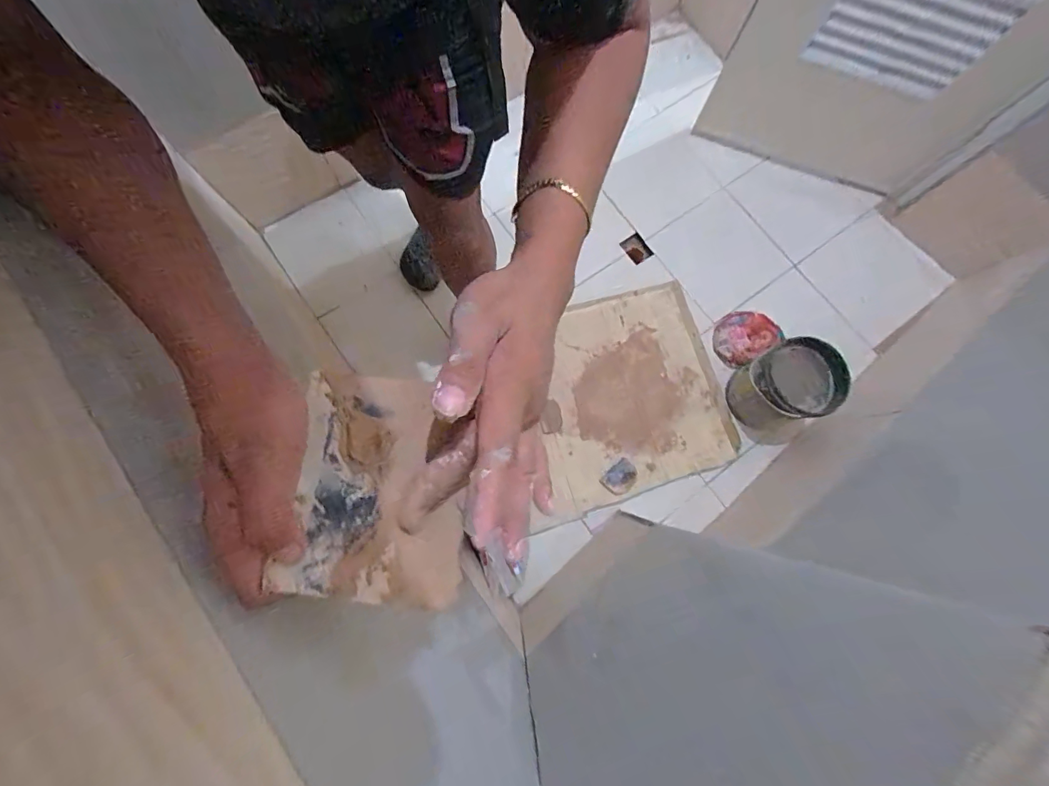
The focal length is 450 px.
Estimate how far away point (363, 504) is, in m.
0.247
